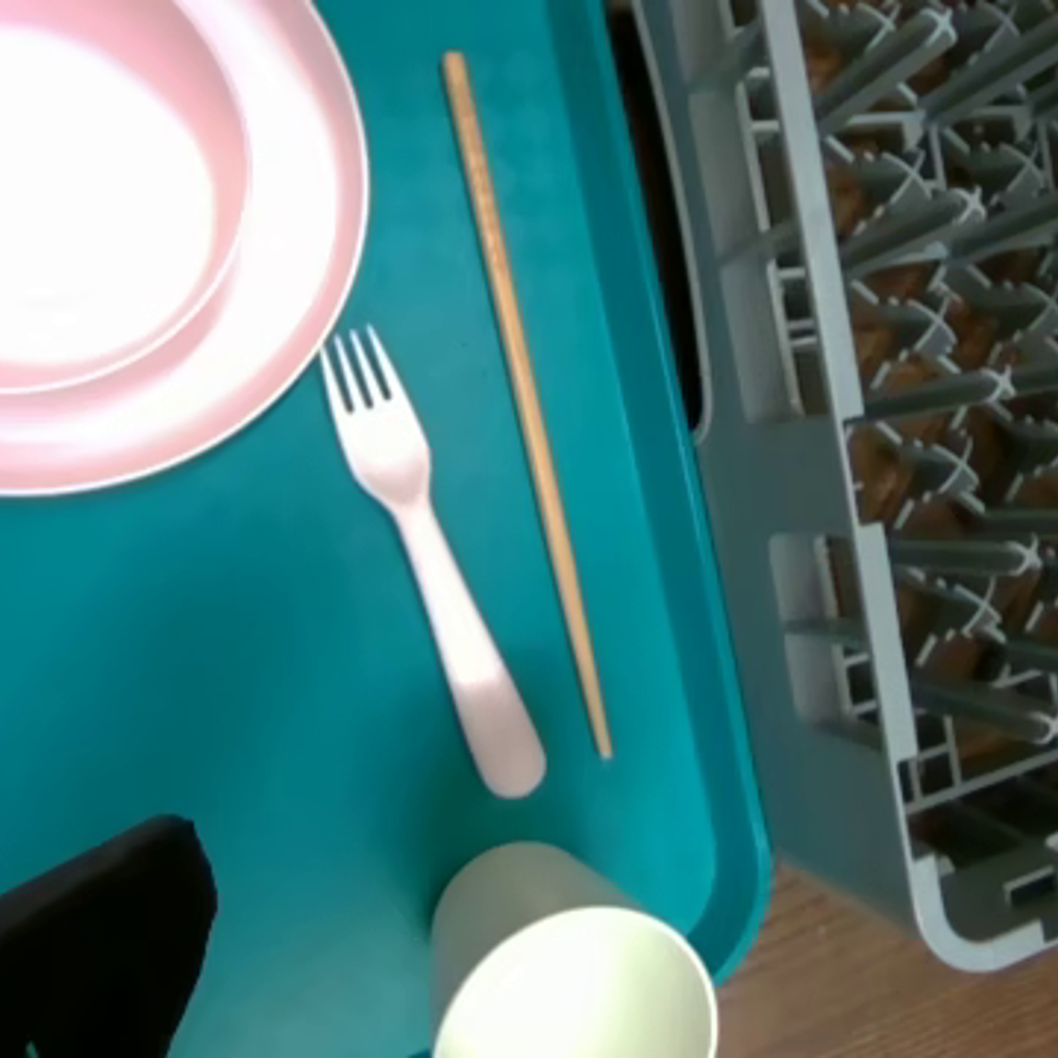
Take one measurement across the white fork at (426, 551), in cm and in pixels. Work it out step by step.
True size ≈ 15.9 cm
Edge pixels: (342, 339), (524, 795)
Size in the image = √((524 - 342)² + (795 - 339)²) = 491 px
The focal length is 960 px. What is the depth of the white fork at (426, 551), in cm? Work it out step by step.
Depth = focal length · true size / size in the image = 960 · 15.9 / 491 = 31.1 cm
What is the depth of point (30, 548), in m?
0.274
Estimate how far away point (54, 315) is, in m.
0.269
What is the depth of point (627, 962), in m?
0.249
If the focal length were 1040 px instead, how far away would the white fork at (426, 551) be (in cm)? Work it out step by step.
Depth = focal length · true size / size in the image = 1040 · 15.9 / 491 = 33.7 cm
